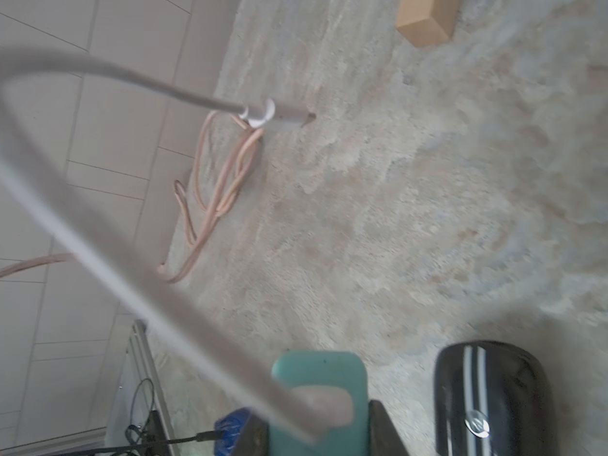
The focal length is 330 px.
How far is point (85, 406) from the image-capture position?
713mm

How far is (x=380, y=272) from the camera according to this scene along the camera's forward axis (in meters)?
0.245

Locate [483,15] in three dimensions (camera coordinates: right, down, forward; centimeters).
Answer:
(11.6, -12.7, 20.7)

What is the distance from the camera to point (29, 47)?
46.6cm

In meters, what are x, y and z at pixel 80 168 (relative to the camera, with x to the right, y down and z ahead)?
(-0.363, -0.091, 0.545)

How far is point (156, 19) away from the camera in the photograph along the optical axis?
1.738 feet

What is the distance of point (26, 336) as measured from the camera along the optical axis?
0.598 metres

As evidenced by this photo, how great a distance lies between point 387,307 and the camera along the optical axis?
0.777ft

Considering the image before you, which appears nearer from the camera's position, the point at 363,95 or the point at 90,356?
the point at 363,95

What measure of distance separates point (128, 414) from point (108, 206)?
0.386 meters

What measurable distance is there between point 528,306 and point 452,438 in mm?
76

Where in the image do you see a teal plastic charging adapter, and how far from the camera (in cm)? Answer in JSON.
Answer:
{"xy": [343, 450], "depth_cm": 7.6}

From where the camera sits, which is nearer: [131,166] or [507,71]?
[507,71]

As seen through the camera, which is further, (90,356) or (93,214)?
(90,356)

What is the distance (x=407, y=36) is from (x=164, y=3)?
1.527ft

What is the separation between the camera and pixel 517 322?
0.567ft

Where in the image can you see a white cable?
[66, 203]

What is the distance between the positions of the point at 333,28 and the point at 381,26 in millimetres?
65

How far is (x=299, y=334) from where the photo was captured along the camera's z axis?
30.7cm
